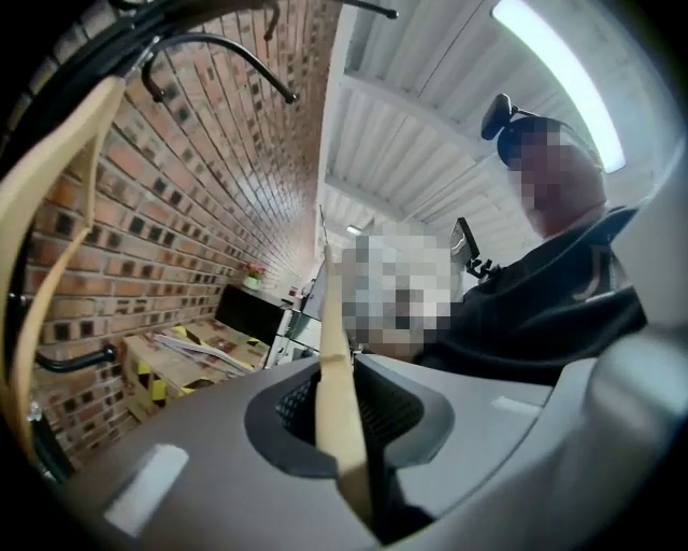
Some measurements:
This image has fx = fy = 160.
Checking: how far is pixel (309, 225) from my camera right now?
About 2.52m

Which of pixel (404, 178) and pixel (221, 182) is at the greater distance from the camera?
Pixel (404, 178)

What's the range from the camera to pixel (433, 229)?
About 2.44m

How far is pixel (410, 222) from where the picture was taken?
About 2.41m

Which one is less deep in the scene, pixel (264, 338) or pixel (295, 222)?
Pixel (264, 338)

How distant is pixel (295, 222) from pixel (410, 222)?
About 1.77m

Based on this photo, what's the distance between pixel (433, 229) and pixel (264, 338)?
About 2.77m

